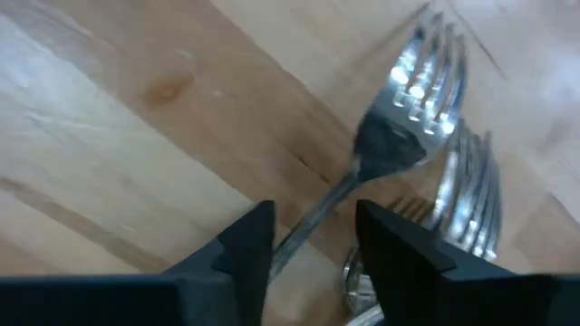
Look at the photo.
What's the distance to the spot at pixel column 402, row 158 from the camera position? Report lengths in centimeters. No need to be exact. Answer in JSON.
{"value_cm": 10}
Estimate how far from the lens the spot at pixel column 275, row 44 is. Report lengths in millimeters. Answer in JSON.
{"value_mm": 100}
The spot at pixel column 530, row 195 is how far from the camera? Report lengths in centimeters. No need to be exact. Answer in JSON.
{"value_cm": 13}
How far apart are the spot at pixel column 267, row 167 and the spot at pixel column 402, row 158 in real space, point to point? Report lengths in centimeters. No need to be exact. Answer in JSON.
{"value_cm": 5}
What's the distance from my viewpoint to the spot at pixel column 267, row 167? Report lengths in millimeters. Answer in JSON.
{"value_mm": 106}
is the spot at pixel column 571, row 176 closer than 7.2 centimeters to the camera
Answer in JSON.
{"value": false}
